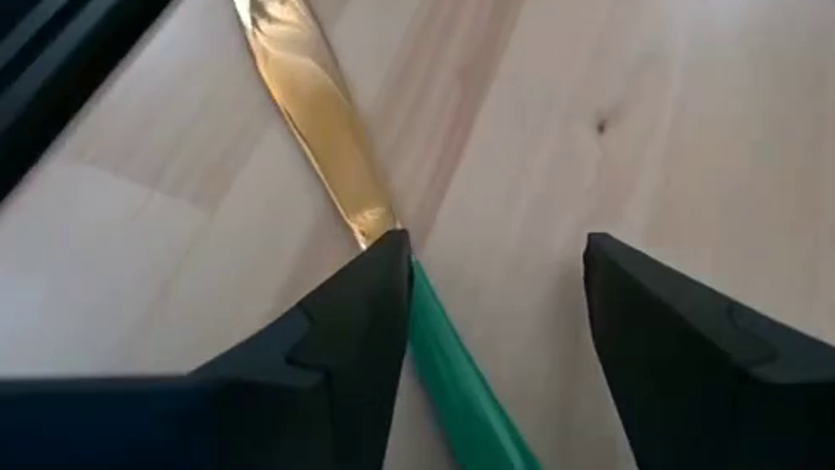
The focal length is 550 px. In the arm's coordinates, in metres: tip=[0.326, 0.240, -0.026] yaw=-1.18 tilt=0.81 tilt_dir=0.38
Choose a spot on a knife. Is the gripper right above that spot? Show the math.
Knife: pixel (303, 91)
Spot straight below the gripper: (496, 264)
Error right in the picture: about -0.039 m
Error up in the picture: about 0.030 m
Picture right, in the arm's axes = (cos(yaw), sin(yaw)) = (cos(-1.18), sin(-1.18)) = (0.381, -0.925)
Picture up, in the arm's axes = (-sin(yaw), cos(yaw)) = (0.925, 0.381)
Move = error right * picture right + error up * picture up = -0.039 * (0.381, -0.925) + 0.030 * (0.925, 0.381) = (0.013, 0.048) m
Target = tip + move = (0.326, 0.240) + (0.013, 0.048) = (0.339, 0.288) m
Distance to move = sqrt(0.013^2 + 0.048^2) = 0.050 m
Lined up (within 0.02 m)? 0.050 >= 0.02, so no
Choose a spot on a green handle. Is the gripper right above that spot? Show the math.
Green handle: pixel (455, 378)
Spot straight below the gripper: (496, 264)
Error right in the picture: about -0.008 m
Error up in the picture: about -0.023 m
Picture right, in the arm's axes = (cos(yaw), sin(yaw)) = (cos(-1.18), sin(-1.18)) = (0.381, -0.925)
Picture up, in the arm's axes = (-sin(yaw), cos(yaw)) = (0.925, 0.381)
Move = error right * picture right + error up * picture up = -0.008 * (0.381, -0.925) + (-0.023) * (0.925, 0.381) = (-0.024, -0.001) m
Target = tip + move = (0.326, 0.240) + (-0.024, -0.001) = (0.302, 0.239) m
Distance to move = sqrt((-0.024)^2 + (-0.001)^2) = 0.024 m
Lined up (within 0.02 m)? 0.024 >= 0.02, so no
